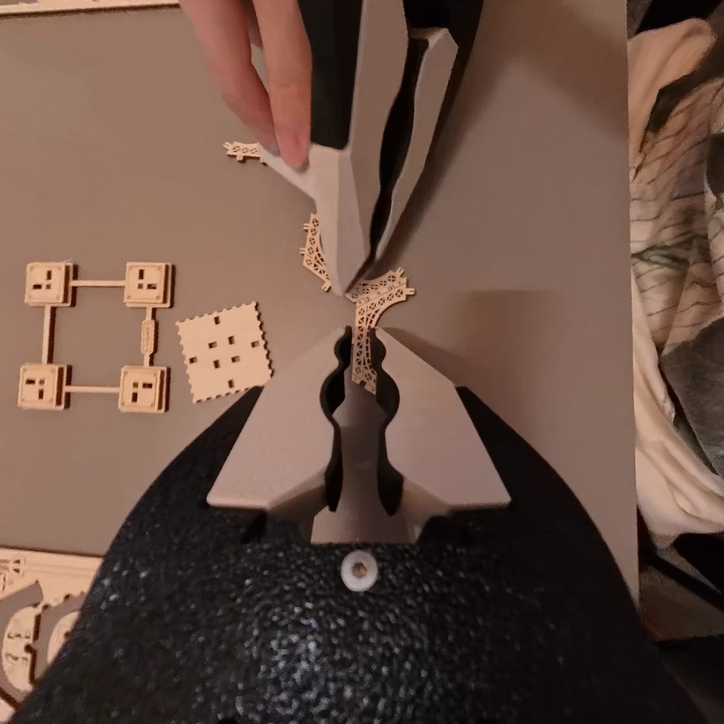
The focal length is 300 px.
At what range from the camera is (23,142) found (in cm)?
18.2

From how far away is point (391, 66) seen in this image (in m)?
0.09

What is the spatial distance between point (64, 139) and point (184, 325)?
0.14 metres

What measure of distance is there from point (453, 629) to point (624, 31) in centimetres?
27.9

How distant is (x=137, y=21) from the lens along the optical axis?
181 mm

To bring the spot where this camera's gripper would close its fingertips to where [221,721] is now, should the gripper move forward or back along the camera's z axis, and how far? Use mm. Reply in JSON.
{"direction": "back", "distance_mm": 116}

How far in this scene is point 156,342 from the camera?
173 mm

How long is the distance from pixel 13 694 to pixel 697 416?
408 millimetres

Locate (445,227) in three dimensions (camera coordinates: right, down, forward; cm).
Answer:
(4.5, -7.3, 16.6)

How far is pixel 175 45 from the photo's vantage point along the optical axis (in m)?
0.18

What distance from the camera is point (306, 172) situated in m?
0.12

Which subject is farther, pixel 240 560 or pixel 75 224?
pixel 75 224

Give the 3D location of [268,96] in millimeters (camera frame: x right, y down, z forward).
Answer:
(-33, -94, 108)

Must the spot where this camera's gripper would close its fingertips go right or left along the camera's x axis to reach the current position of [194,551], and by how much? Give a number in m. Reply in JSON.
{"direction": "left", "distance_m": 0.031}

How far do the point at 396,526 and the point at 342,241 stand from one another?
14.3 cm

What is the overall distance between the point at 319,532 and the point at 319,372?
10.7cm

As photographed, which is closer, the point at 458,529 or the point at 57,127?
the point at 458,529

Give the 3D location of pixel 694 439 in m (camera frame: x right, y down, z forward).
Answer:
(0.203, 0.047, 0.185)

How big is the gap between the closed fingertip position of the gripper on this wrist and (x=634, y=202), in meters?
0.20

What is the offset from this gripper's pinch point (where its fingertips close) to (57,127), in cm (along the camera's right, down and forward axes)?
(-18.2, -12.6, 2.8)

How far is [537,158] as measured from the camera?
0.538 ft

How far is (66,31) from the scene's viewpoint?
0.18m

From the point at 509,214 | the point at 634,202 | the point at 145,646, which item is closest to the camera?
the point at 145,646

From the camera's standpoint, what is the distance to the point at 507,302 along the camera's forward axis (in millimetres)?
162

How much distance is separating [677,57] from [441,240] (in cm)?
22.2

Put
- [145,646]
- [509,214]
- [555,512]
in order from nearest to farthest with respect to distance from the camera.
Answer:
[145,646]
[555,512]
[509,214]

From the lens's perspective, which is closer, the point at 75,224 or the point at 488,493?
the point at 488,493
